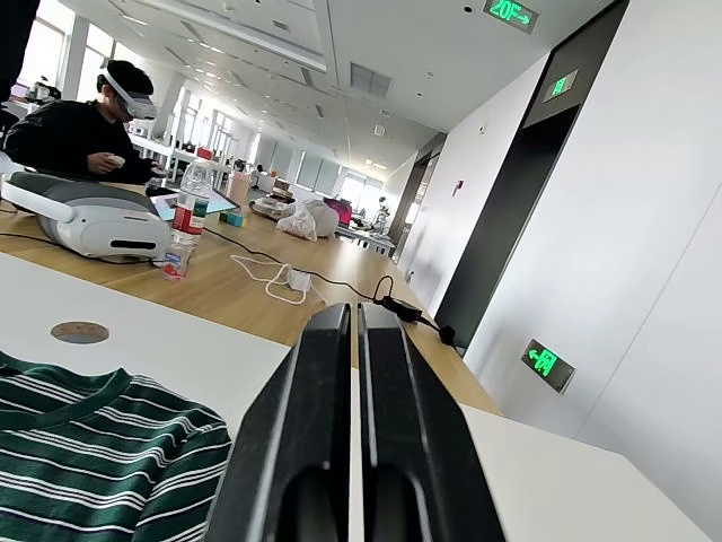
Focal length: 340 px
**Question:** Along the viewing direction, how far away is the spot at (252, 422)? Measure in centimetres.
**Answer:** 6.1 cm

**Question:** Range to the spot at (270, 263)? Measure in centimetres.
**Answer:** 91.0 cm

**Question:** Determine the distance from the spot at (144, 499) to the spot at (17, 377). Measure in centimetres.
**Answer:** 15.4 cm

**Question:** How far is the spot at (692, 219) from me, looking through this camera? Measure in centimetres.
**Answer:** 115.0 cm

